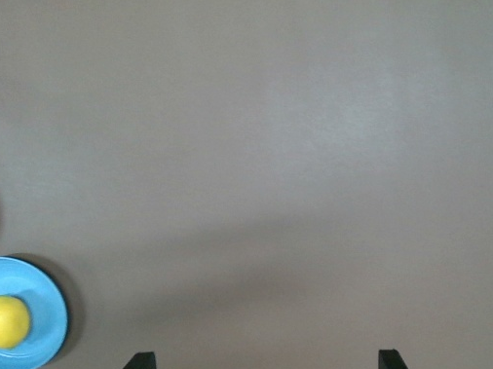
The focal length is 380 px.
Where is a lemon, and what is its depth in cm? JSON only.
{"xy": [4, 316], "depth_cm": 57.4}
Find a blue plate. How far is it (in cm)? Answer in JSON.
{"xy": [4, 276], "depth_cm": 61.2}
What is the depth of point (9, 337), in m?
0.58
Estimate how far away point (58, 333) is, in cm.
61.7
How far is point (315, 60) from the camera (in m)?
0.57
